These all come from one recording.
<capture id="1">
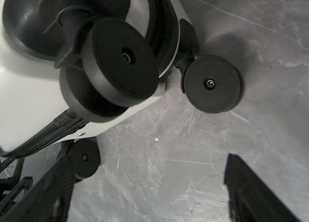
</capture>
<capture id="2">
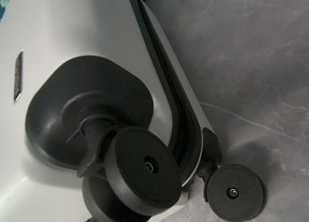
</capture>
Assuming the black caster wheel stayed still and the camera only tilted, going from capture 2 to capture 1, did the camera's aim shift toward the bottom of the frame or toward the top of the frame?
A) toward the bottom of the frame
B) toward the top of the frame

A) toward the bottom of the frame

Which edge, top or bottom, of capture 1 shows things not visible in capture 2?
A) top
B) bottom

B) bottom

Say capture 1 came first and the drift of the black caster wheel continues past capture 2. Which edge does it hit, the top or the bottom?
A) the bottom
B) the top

A) the bottom

